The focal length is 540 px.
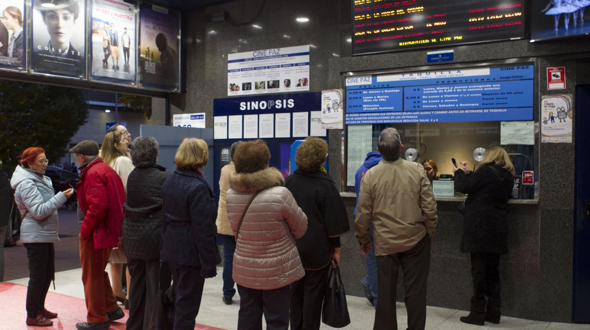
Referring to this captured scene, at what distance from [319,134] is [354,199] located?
1172 mm

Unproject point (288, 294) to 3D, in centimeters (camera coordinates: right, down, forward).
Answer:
(-5, 92, 384)

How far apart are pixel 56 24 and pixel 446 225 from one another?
5.39 meters

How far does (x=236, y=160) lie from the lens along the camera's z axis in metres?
3.72

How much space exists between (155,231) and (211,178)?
3.92 m

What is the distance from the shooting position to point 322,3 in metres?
7.15

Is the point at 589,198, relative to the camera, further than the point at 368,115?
No

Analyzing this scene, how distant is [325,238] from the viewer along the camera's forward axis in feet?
13.6

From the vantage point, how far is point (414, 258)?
4.35 meters

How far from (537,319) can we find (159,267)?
148 inches

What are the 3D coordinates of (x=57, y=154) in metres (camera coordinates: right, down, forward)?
(-8.42, -0.38, 19.16)

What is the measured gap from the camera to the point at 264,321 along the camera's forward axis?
5.51 m

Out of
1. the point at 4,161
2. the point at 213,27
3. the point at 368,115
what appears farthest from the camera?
the point at 4,161

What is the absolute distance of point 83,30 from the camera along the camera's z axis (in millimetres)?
7164

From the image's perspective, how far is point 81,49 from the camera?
7188 mm

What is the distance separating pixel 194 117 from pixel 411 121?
3.79 meters

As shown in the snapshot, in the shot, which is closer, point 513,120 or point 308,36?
point 513,120

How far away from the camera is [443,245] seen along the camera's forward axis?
5891mm

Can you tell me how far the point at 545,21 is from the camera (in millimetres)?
5238

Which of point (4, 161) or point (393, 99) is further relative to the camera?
point (4, 161)

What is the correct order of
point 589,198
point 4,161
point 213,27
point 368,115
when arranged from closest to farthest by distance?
point 589,198 → point 368,115 → point 213,27 → point 4,161

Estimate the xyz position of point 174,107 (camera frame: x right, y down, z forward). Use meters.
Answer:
(-1.96, -0.93, 8.77)

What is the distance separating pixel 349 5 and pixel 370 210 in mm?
3244
